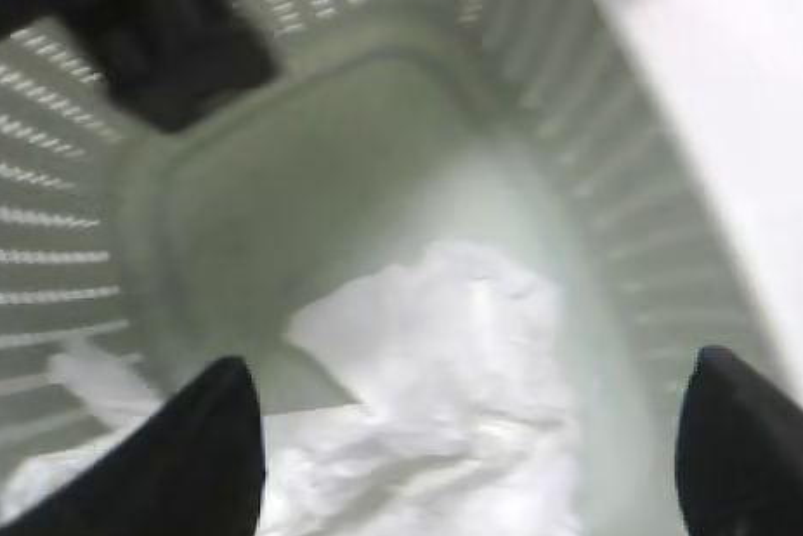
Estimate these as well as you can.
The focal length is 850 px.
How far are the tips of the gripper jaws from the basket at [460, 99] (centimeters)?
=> It measures 19.5 cm.
